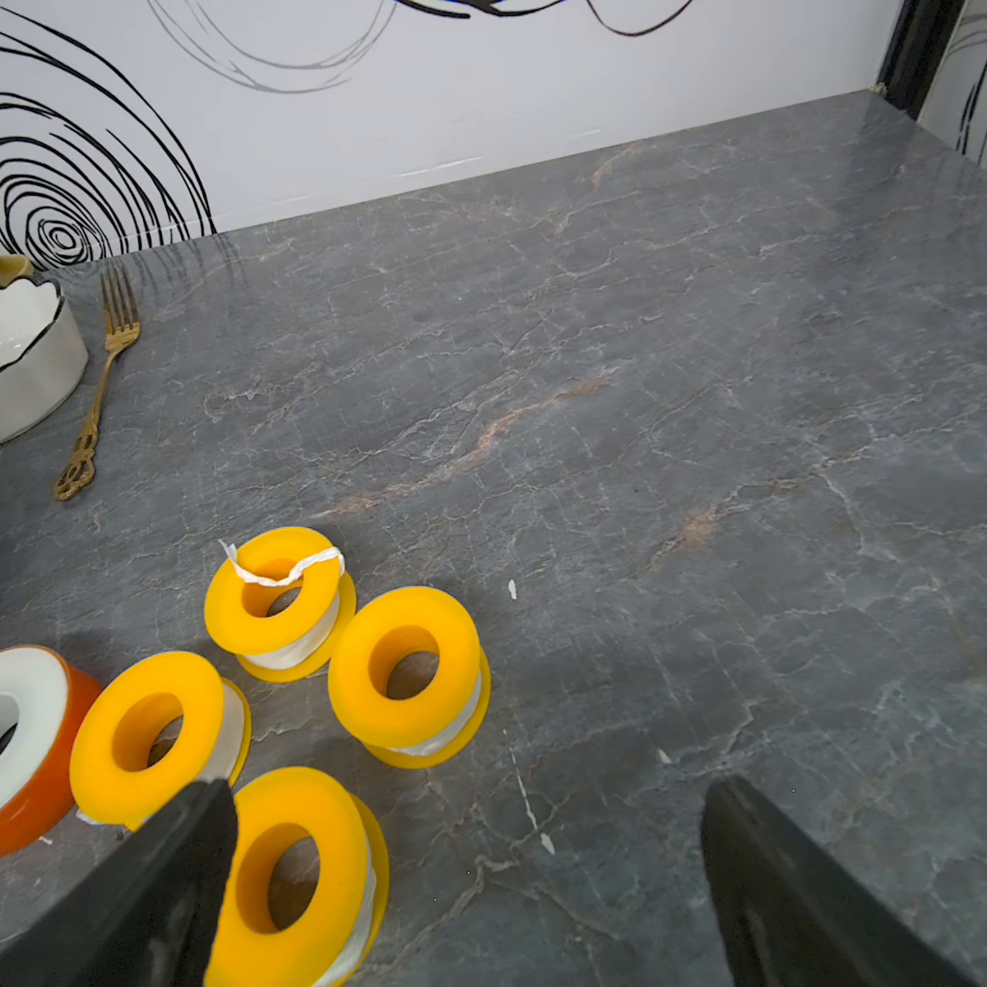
(1) The yellow-flanged spool at <414, 731>: how far in front of the fingers, along the direction the hand points (inches)?
Solution: 2.8 inches
(2) To grab the yellow-flanged spool at <414, 731>, do I steer left or right?
Solution: left
